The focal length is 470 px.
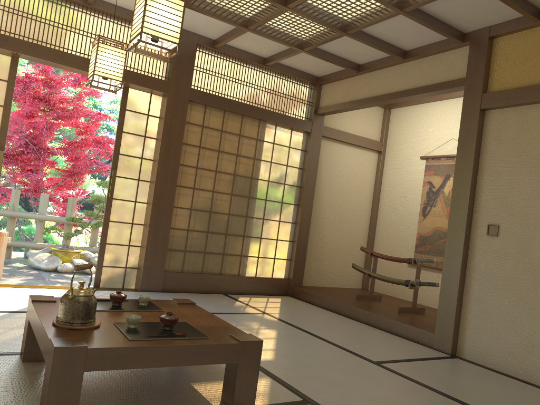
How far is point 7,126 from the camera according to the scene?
4.59 meters

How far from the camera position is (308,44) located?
515 cm

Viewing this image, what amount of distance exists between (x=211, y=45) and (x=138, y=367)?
430cm

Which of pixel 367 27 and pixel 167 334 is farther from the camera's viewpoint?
pixel 367 27

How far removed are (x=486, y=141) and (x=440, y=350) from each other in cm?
194

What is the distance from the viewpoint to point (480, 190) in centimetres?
421

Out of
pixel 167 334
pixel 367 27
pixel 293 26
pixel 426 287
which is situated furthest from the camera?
pixel 426 287

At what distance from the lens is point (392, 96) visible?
5.21 meters

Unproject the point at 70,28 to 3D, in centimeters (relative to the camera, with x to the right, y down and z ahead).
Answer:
(-203, -177, 476)

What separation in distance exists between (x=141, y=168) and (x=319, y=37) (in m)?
2.43

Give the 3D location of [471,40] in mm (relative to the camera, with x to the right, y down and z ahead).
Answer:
(1896, -1519, 4396)

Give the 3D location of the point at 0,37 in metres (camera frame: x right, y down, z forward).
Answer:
(-2.51, -1.54, 4.37)

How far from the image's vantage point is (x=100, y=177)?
36.2 ft

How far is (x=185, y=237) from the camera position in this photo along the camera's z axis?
18.1ft

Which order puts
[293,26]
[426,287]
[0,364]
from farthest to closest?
[426,287] → [293,26] → [0,364]

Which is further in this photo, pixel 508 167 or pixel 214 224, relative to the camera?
pixel 214 224

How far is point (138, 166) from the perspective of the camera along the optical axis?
5302mm

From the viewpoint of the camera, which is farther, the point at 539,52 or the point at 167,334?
the point at 539,52

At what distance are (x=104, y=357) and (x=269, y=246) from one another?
4.23m

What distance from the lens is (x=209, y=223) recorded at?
5676mm

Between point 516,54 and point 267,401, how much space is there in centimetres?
357

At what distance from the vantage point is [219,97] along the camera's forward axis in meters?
5.59

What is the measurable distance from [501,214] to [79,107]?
611cm
